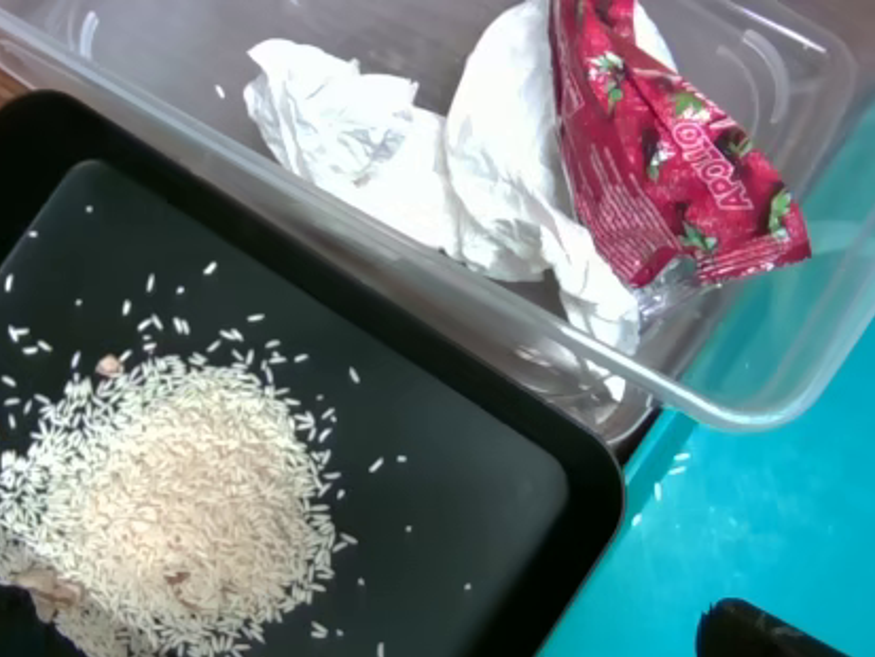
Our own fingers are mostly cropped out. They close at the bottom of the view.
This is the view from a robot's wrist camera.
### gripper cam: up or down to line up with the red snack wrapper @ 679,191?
up

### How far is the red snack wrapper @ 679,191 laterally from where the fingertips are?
right: 9.4cm

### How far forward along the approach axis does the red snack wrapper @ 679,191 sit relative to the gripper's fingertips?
14.4cm

